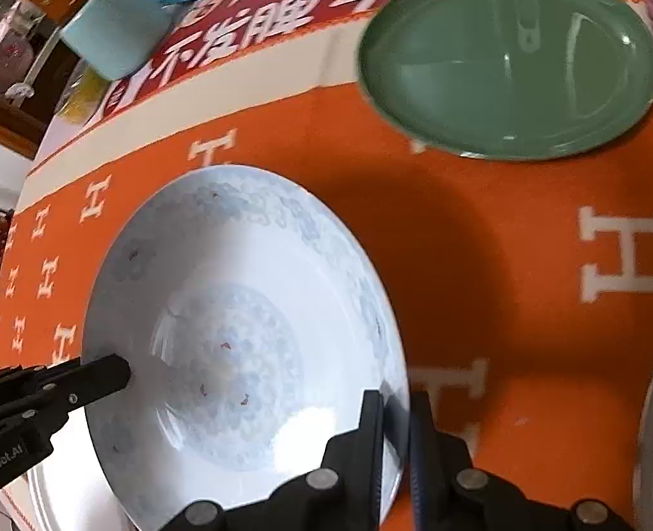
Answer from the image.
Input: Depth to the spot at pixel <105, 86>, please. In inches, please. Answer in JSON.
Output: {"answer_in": 17.7}
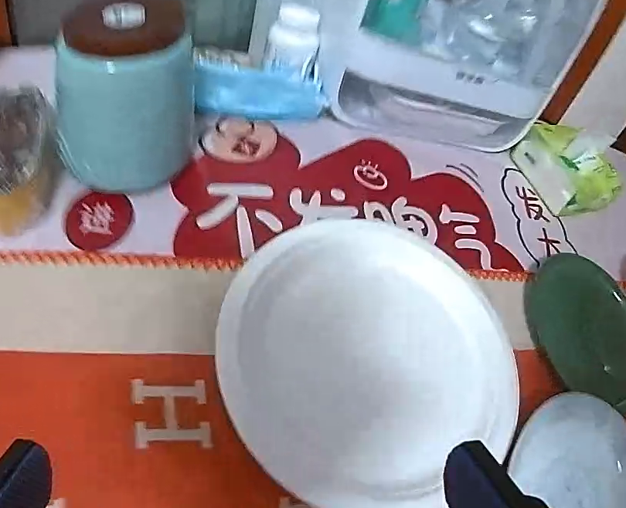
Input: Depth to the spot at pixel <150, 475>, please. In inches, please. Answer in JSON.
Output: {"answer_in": 9.6}
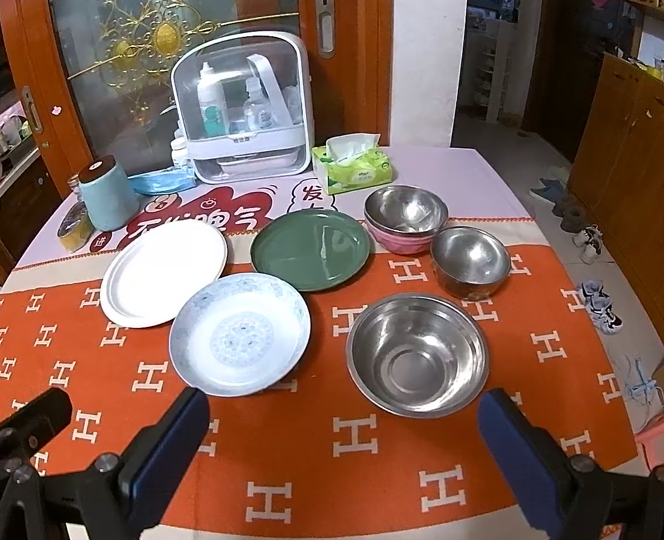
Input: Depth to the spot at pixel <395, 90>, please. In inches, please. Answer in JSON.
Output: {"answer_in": 27.0}
